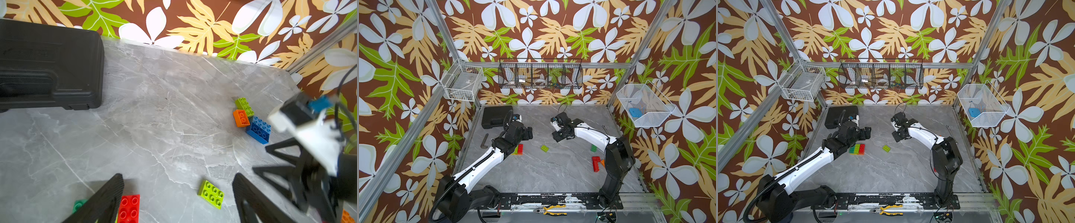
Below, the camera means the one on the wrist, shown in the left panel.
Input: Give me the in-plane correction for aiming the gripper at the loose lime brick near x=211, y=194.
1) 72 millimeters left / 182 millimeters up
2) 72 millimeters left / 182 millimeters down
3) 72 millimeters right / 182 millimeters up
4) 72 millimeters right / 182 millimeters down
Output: 4) 72 millimeters right / 182 millimeters down
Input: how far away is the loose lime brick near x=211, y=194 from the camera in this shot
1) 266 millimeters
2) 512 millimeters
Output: 1) 266 millimeters
